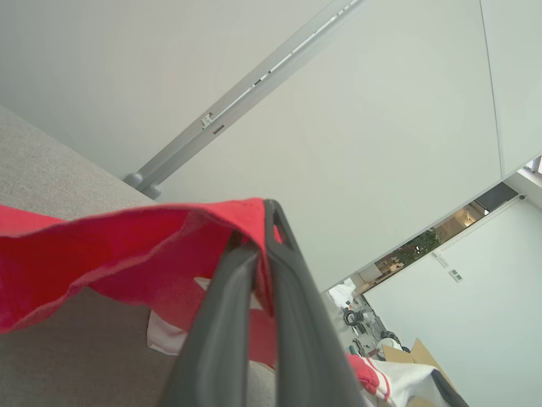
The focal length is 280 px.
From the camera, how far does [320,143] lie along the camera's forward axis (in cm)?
84.7

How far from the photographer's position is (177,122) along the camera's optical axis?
661 mm

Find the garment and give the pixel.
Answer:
[113, 255]

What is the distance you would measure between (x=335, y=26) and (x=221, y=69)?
287 mm

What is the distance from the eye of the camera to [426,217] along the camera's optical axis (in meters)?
1.254

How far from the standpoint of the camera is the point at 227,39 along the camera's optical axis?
1.906ft

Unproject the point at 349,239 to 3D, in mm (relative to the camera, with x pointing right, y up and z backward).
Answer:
(327, -149, -1186)

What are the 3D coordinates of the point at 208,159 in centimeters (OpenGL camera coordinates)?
(-17.8, 12.5, -76.1)

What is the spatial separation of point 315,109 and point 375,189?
432 millimetres

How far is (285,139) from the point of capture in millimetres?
799

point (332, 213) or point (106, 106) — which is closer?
point (106, 106)

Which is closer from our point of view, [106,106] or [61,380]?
[61,380]

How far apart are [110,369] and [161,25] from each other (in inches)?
23.27

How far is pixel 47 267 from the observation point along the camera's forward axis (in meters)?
0.214

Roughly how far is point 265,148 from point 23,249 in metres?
0.649

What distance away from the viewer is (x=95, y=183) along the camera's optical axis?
0.367m

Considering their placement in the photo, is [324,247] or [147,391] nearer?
[147,391]

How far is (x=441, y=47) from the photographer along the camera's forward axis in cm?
77.4
